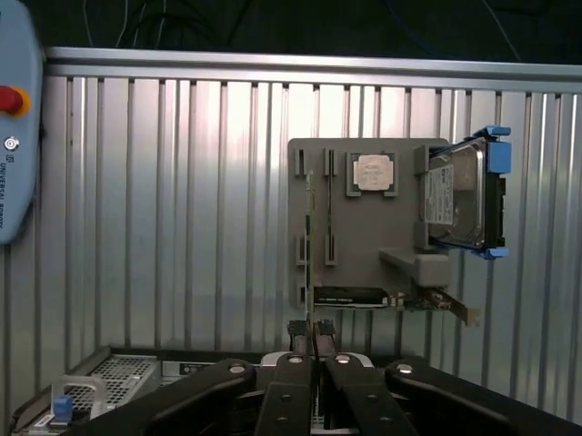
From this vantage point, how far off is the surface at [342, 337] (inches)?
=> Approximately 18.5 in
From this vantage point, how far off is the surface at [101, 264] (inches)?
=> Approximately 18.4 in
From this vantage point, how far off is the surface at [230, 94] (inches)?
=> Approximately 18.3 in
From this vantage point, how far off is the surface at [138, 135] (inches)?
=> Approximately 18.3 in
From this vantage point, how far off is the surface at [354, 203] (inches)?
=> Approximately 18.0 in
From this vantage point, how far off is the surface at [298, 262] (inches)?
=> Approximately 17.3 in
